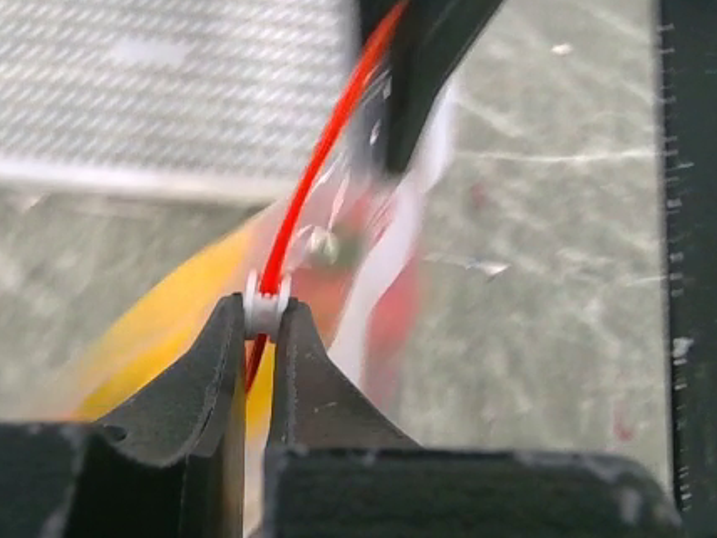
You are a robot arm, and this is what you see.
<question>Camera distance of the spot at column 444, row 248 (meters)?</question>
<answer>About 0.432 meters</answer>
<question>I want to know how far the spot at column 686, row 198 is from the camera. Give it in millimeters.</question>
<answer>About 470 millimeters</answer>
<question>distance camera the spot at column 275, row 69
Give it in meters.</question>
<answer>About 0.442 meters</answer>
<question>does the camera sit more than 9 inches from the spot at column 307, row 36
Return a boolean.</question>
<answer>True</answer>
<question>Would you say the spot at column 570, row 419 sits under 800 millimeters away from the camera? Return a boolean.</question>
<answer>True</answer>
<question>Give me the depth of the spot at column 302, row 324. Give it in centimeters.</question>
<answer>About 12.7 centimeters</answer>
